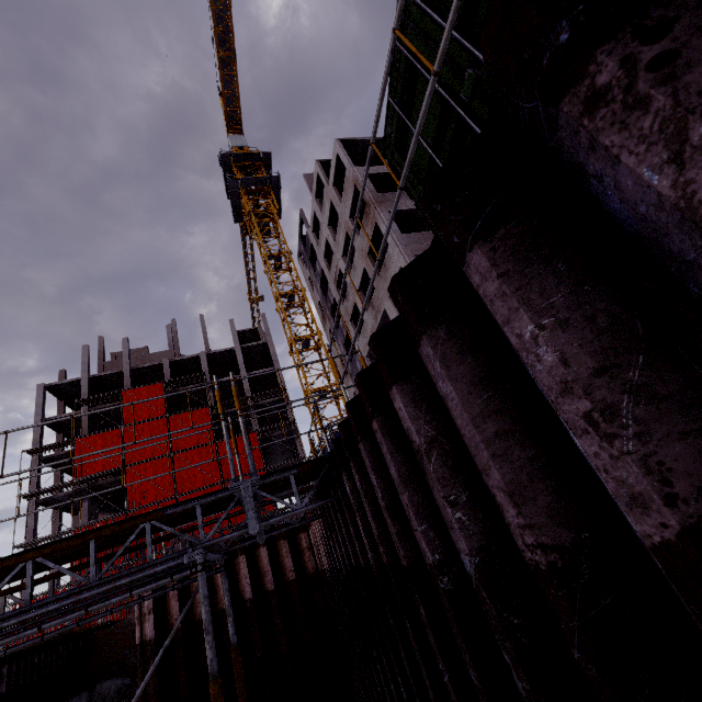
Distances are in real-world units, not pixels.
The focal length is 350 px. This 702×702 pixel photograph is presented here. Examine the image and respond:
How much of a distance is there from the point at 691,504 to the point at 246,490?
385 centimetres

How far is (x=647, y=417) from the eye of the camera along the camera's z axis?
2.60 ft

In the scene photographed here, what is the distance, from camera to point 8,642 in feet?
9.70

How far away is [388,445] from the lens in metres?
2.26

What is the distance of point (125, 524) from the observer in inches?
140

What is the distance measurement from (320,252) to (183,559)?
3462 cm

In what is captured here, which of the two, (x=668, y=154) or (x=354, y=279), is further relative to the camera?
(x=354, y=279)

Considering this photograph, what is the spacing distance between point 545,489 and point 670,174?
942 millimetres

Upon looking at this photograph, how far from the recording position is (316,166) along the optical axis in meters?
31.5

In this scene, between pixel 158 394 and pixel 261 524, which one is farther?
pixel 158 394

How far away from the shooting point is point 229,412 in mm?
38938

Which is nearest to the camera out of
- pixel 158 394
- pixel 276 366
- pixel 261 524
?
pixel 261 524

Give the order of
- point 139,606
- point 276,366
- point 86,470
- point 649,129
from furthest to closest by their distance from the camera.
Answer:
point 276,366, point 86,470, point 139,606, point 649,129

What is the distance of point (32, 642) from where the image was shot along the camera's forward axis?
404cm

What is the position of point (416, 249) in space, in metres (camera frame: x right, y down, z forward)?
(3.88, -6.03, 20.86)

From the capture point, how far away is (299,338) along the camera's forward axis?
2948cm

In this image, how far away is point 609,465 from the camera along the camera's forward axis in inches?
33.2

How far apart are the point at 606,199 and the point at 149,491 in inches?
1499

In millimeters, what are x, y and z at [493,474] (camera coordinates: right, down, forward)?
(517, 449, 1276)

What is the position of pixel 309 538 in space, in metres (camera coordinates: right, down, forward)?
(-1.02, 4.65, 8.72)

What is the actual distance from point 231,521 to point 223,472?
4468mm

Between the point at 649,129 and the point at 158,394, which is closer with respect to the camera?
the point at 649,129

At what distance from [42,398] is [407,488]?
46737mm
